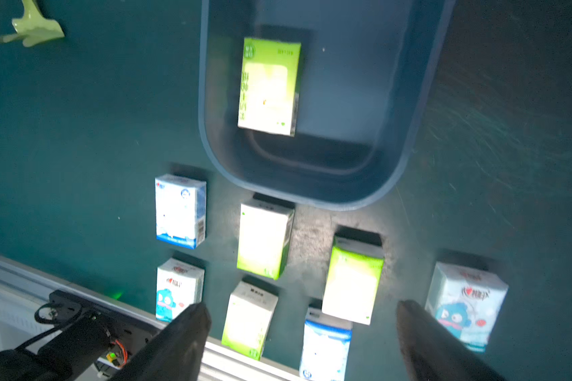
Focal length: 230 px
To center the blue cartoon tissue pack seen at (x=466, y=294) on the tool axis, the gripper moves 157 mm right and 86 mm down.
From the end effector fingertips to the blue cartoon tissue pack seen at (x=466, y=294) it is 198 mm.
